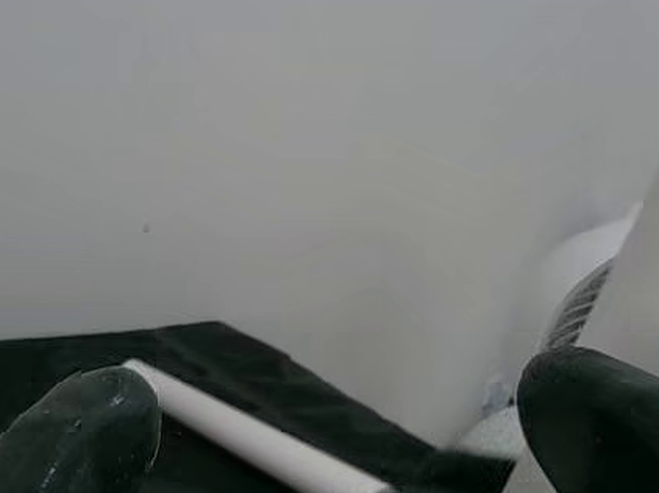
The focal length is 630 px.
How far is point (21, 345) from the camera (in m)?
0.543
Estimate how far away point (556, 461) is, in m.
0.089
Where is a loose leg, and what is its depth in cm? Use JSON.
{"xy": [249, 440], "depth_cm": 44.8}
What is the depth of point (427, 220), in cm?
82.8
